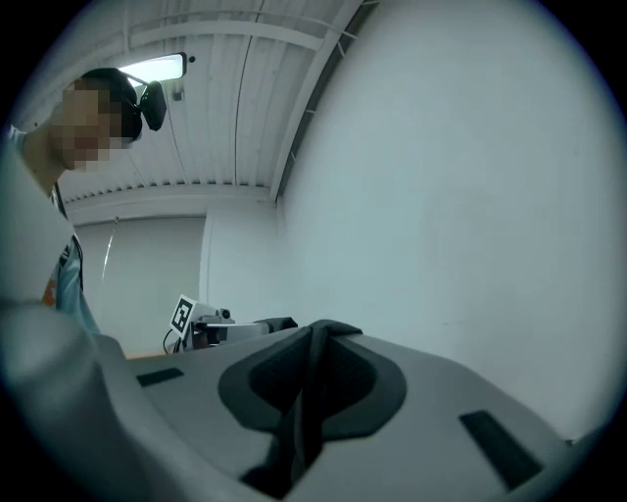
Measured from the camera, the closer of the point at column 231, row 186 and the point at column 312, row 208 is the point at column 312, row 208.
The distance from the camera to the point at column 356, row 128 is 25 inches.
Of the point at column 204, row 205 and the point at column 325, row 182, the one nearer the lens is the point at column 325, row 182.
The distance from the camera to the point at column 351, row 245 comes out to 28 inches.
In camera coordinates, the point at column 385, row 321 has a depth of 20 inches.
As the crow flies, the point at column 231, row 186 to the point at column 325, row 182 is 66 inches.
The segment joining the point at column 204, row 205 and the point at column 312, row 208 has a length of 68 inches.
